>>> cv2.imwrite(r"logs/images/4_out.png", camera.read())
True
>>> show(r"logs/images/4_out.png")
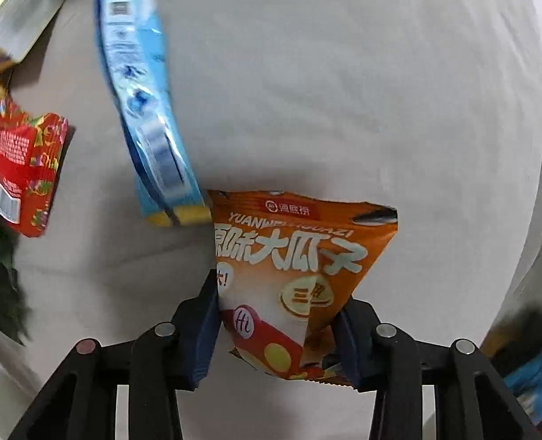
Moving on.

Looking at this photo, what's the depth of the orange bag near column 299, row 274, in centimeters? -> Its depth is about 7.5 cm.
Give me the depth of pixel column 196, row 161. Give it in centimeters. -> Around 9.1 cm.
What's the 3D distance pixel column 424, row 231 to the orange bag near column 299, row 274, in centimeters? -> roughly 5.7 cm
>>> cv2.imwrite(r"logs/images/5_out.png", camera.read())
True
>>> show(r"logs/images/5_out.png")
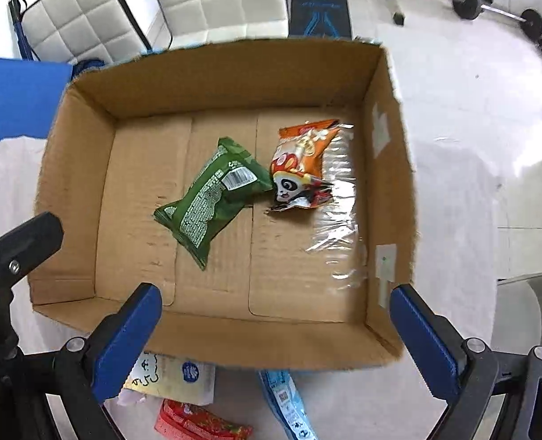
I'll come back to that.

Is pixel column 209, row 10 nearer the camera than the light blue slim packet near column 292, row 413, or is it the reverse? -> The closer one is the light blue slim packet near column 292, row 413.
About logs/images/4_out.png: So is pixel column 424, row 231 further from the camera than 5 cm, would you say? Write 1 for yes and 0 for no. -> 1
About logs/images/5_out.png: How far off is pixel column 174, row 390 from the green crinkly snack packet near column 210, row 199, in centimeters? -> Somewhere around 18.6 cm.
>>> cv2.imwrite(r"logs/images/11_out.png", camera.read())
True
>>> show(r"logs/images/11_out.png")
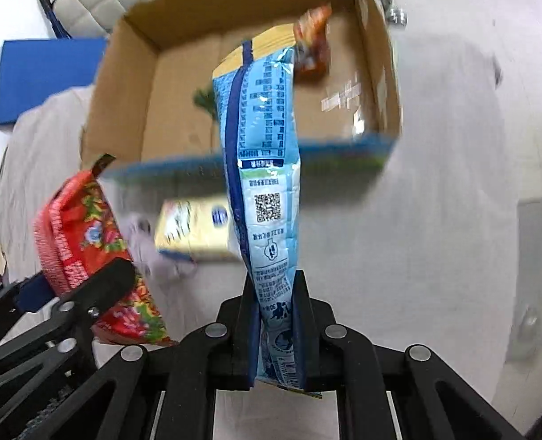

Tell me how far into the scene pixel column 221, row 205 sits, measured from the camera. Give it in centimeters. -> Roughly 29.5 cm.
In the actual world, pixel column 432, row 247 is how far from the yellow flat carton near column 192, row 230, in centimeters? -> Just about 25.9 cm.
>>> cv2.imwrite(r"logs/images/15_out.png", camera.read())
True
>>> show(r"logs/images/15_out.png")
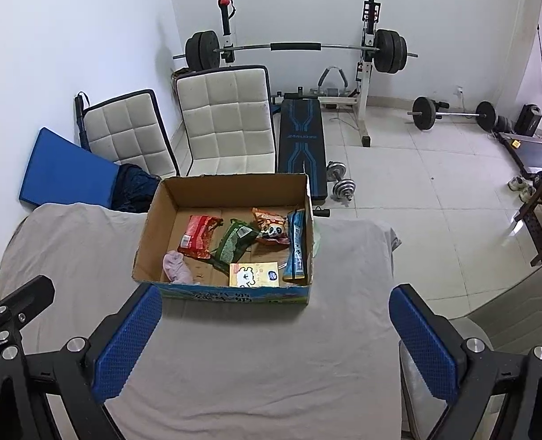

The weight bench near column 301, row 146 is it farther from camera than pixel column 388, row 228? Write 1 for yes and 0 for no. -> 1
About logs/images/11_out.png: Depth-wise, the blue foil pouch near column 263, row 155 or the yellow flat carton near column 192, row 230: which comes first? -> I'd say the blue foil pouch.
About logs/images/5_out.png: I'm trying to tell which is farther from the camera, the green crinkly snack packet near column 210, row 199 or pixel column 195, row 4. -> Pixel column 195, row 4, I'd say.
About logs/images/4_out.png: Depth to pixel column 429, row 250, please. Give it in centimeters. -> Approximately 9.7 cm.
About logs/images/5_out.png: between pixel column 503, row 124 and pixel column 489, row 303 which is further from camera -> Looks like pixel column 503, row 124.
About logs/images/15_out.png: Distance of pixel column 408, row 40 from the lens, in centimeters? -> The depth is 160.0 cm.
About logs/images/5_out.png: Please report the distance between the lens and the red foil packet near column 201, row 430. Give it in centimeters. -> The camera is 21.7 cm from the red foil packet near column 201, row 430.
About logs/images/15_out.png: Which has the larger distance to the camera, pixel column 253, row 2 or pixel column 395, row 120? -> The farther one is pixel column 395, row 120.
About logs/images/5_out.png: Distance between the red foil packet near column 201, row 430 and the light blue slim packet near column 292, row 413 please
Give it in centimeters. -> Just about 9.8 cm.
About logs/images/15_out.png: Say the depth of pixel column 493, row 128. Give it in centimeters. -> Around 183.0 cm.
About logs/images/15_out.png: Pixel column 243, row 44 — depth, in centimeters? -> I'd estimate 179.9 cm.
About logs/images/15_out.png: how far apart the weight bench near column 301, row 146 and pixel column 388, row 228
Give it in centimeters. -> 113.4 cm or so.
